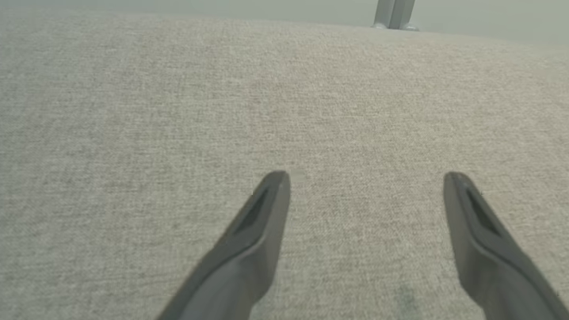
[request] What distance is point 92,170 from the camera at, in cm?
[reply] About 16.1 centimetres.
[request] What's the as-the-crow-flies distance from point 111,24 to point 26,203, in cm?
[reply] About 16.3 centimetres.
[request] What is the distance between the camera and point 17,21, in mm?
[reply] About 265 millimetres.
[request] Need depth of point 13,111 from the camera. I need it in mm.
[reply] About 187 millimetres.
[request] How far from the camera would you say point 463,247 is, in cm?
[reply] About 8.0 centimetres.
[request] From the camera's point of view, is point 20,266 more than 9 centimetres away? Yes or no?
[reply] Yes.
